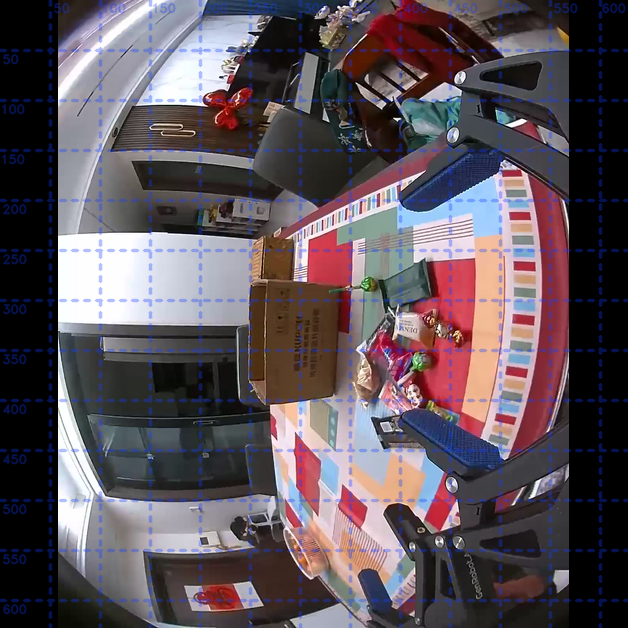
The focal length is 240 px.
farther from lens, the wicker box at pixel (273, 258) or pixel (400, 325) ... The wicker box at pixel (273, 258).
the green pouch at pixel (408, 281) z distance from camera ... 13 inches.
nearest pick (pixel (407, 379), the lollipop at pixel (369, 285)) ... Pixel (407, 379).
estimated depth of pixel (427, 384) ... 12 inches.
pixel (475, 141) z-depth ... 2 inches.
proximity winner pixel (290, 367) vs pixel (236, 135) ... Pixel (290, 367).
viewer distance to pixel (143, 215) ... 126 inches.
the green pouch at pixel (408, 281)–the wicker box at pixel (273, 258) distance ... 18 inches.
